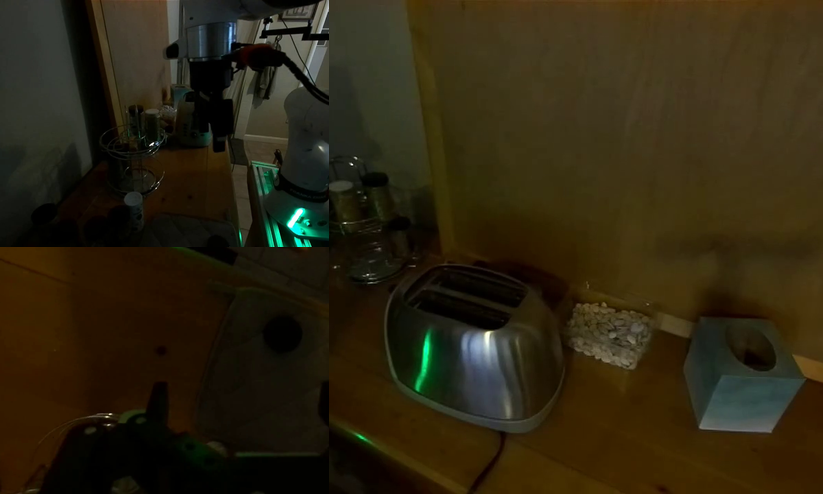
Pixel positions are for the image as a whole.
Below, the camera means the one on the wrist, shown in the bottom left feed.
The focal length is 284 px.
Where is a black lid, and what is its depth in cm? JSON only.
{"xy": [283, 334], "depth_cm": 36.7}
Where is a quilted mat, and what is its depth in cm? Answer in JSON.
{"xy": [263, 398], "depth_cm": 39.4}
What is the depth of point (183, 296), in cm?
35.5
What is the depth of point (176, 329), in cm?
36.6
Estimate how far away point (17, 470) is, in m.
0.403
